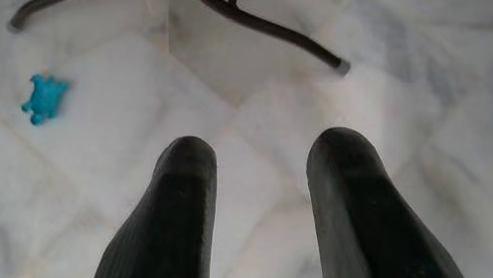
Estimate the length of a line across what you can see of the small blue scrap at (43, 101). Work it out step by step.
Physical size ~ 9.5 cm
Edge pixels: (36, 125), (52, 75)
Size in the image = sqrt((52 - 36)**2 + (125 - 75)**2) = 52 px
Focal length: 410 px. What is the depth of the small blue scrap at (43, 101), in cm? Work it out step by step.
Distance from the camera = focal length * physical size / size in the image = 410 * 9.5 / 52 = 74.9 cm
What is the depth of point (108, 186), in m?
0.696
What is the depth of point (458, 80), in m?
0.717
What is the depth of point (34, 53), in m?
0.774
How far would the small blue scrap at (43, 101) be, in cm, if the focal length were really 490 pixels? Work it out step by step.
Distance from the camera = focal length * physical size / size in the image = 490 * 9.5 / 52 = 89.5 cm
